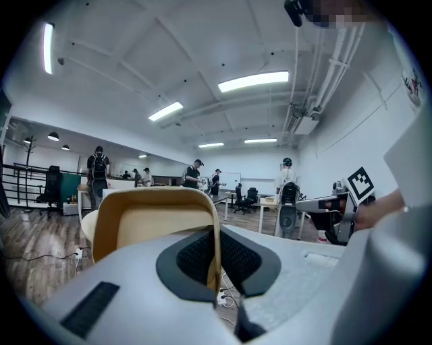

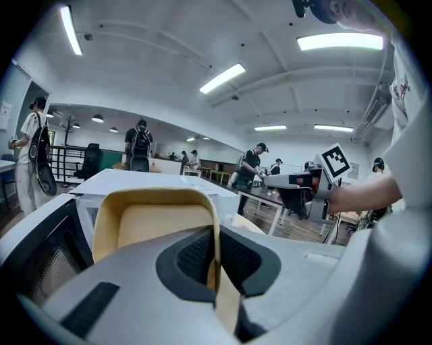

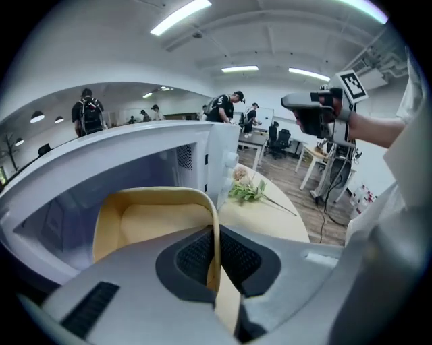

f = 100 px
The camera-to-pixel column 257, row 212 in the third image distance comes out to 0.3 m.
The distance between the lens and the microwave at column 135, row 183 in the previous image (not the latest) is 0.3 m.
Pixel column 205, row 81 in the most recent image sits 3.7 m from the camera.
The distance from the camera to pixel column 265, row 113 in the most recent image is 3.7 m.
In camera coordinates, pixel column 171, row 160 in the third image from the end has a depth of 4.9 m.
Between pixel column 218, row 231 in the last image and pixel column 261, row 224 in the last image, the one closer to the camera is pixel column 218, row 231 in the last image.
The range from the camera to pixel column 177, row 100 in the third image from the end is 2.8 m.
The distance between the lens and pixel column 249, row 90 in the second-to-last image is 2.5 m.
